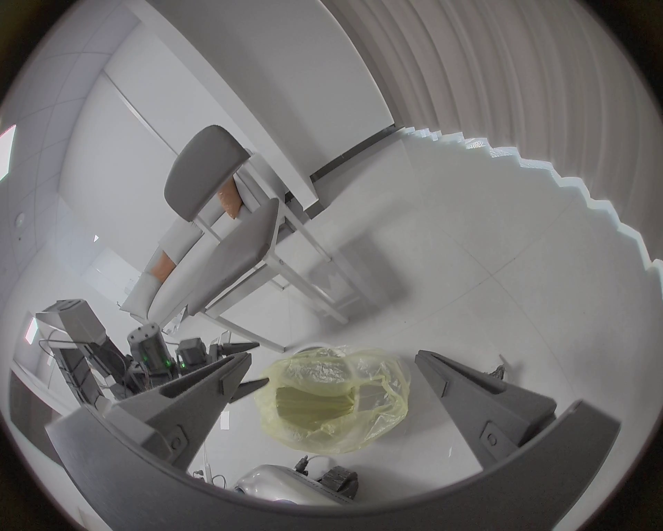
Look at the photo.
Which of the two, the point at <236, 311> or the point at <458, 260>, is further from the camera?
The point at <236, 311>.
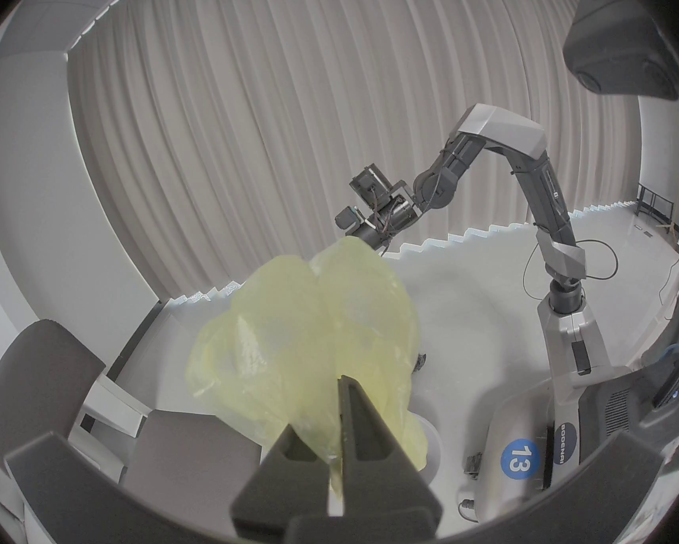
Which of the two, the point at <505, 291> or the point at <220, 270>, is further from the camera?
The point at <220, 270>.
